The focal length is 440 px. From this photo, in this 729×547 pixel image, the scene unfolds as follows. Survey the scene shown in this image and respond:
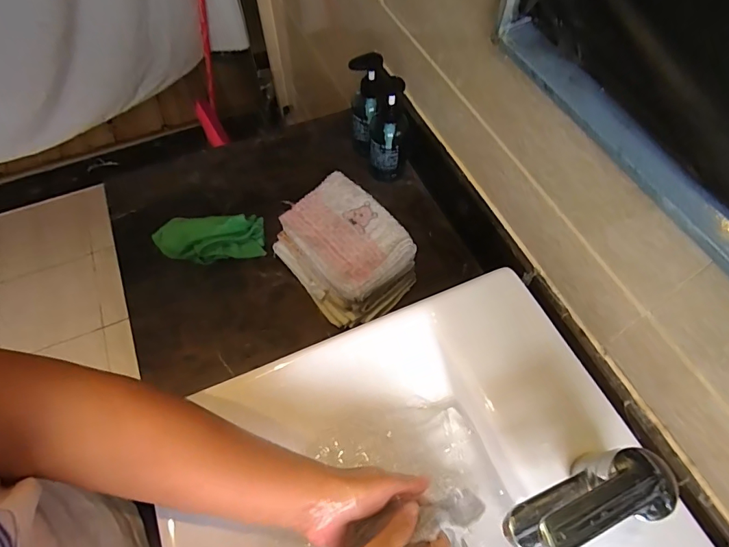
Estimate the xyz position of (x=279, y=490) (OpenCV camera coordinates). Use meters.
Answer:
(-0.066, 0.169, 0.343)

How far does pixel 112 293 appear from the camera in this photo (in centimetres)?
145.7

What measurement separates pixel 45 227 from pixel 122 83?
2.038 feet

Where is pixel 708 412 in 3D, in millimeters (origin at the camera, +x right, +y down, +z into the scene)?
(312, 127, 400)

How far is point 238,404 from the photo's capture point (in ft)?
1.465

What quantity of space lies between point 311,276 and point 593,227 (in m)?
0.356

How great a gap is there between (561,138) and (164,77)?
1299mm

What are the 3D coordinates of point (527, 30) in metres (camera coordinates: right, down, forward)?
(0.149, -0.223, 0.404)

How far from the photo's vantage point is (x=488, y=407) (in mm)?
448

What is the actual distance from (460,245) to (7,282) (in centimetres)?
154.5

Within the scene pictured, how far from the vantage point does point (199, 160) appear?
0.769 meters

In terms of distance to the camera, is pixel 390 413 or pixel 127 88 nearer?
pixel 390 413

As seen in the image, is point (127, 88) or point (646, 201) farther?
point (127, 88)

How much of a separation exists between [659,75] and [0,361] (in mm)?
488

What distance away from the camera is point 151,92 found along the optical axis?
1322 mm

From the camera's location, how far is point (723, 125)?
29.2 centimetres

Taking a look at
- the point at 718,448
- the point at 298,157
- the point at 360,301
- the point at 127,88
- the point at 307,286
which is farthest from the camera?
the point at 127,88

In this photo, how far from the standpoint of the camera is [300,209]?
2.026ft

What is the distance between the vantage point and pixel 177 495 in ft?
1.066

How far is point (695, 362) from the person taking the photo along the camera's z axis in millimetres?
394

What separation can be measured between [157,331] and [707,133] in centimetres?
63.6

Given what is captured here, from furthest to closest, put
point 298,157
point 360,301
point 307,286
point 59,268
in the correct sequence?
point 59,268 → point 298,157 → point 307,286 → point 360,301

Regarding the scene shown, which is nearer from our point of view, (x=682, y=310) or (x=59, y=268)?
(x=682, y=310)
